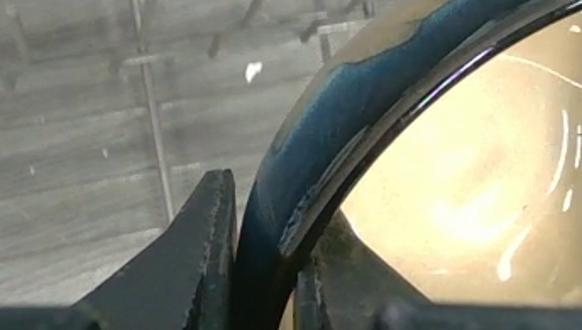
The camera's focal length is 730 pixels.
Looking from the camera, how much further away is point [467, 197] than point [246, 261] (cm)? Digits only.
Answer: 5.7
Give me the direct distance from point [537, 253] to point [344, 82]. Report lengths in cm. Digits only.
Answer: 8.5
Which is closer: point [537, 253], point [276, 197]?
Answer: point [276, 197]
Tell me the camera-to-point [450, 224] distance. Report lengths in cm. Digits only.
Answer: 16.5
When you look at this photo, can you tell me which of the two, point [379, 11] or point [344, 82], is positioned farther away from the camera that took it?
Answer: point [379, 11]
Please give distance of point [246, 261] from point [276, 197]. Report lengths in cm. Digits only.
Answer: 1.1
